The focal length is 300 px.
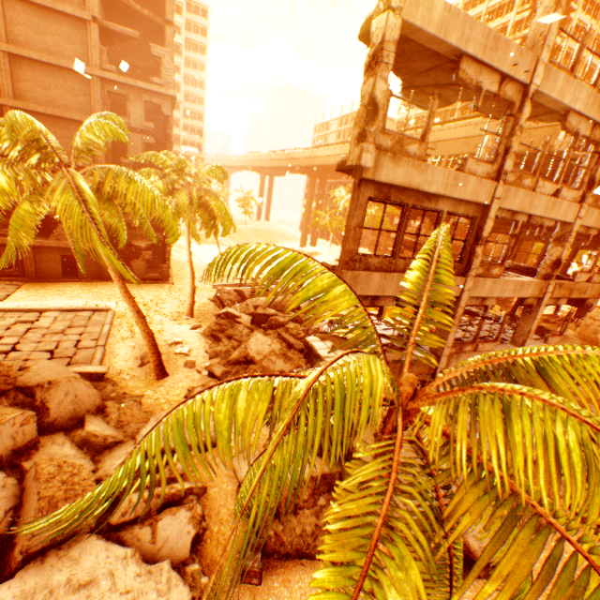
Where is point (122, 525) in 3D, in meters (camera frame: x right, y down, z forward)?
(-4.31, 5.47, 7.28)

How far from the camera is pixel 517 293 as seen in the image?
38.0ft

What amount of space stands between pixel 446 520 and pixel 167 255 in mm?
31362

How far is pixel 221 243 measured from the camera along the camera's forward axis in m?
63.3

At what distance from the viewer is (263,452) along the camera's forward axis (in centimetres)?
375

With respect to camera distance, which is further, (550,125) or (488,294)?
(550,125)

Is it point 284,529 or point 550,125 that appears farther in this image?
point 550,125

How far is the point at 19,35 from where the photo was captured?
1941 cm

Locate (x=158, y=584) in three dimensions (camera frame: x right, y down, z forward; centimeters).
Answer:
(-303, 611, 644)

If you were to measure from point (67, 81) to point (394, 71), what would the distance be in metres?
24.2

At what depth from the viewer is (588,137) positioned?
33.8 feet

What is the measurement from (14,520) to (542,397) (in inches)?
380

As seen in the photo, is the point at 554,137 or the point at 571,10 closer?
the point at 554,137

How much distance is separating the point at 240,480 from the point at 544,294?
13529 mm

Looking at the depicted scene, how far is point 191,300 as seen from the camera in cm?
2100

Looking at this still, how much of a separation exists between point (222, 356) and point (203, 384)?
3133mm

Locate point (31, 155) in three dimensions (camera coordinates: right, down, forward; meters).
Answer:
(-9.67, -5.22, 10.80)

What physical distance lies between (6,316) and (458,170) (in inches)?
906

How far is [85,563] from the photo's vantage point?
6.27 m

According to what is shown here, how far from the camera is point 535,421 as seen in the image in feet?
6.81

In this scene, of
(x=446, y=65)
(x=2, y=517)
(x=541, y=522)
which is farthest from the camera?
(x=541, y=522)

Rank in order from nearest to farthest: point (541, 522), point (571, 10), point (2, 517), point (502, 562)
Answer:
point (502, 562) < point (2, 517) < point (541, 522) < point (571, 10)

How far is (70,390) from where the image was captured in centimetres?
961
